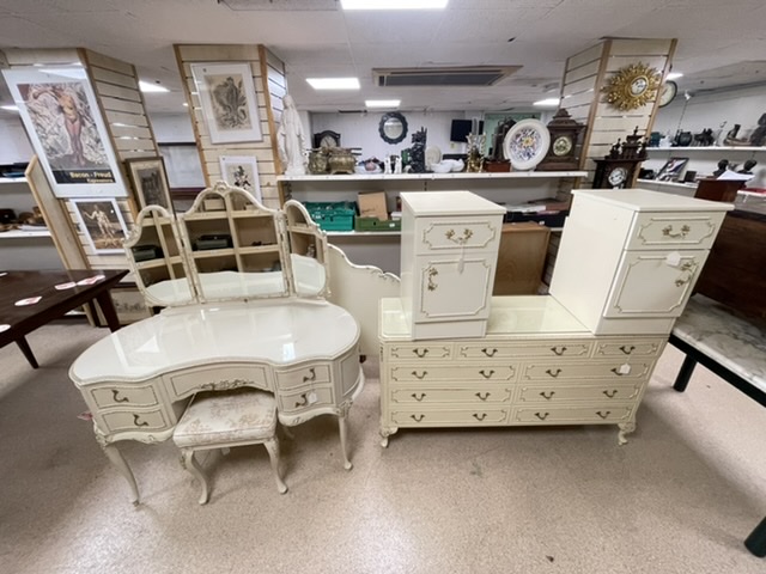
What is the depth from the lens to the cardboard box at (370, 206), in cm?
292.0
